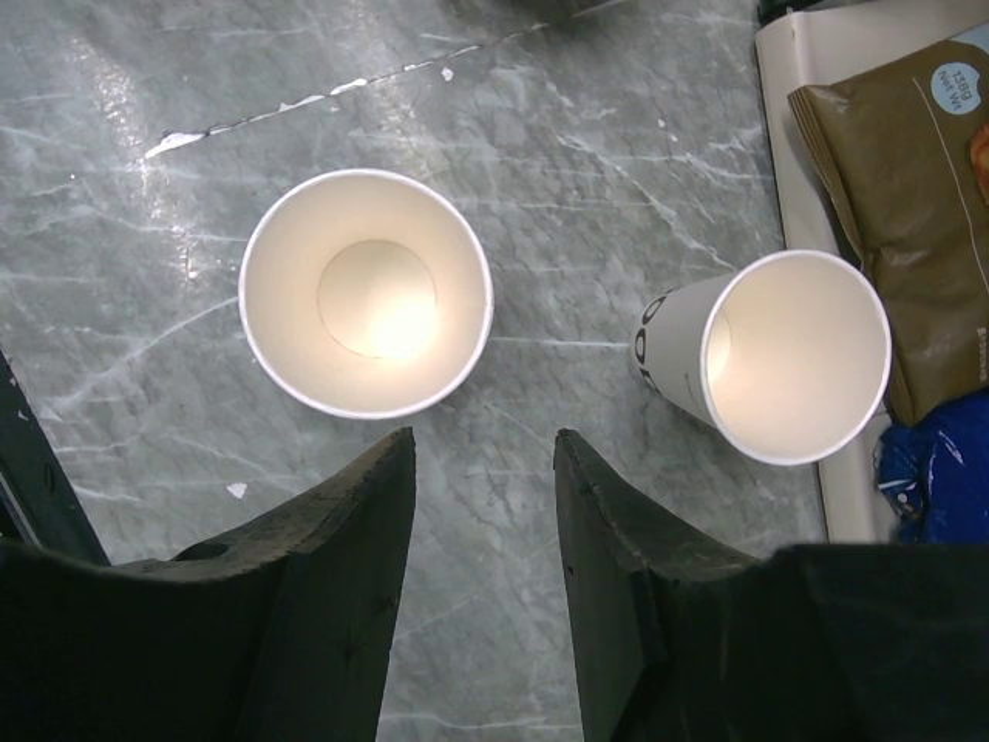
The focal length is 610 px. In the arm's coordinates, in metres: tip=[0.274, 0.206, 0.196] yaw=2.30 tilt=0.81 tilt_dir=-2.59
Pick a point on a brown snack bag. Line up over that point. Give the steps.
Brown snack bag: at (893, 135)
Where the gripper would land: (438, 375)
Gap right in the image ≈ 0.223 m
Gap up in the image ≈ 0.121 m
Image right, in the arm's axes = (cos(yaw), sin(yaw)) = (cos(2.30), sin(2.30)) = (-0.666, 0.746)
Image up, in the arm's axes = (-sin(yaw), cos(yaw)) = (-0.746, -0.666)
Move = gap right * image right + gap up * image up = 0.223 * (-0.666, 0.746) + 0.121 * (-0.746, -0.666) = (-0.239, 0.086) m
Target = tip + move = (0.274, 0.206) + (-0.239, 0.086) = (0.035, 0.292) m
Distance to move = sqrt((-0.239)^2 + 0.086^2) = 0.254 m
Lined up to begin with (within 0.02 m)? 0.254 >= 0.02, so no
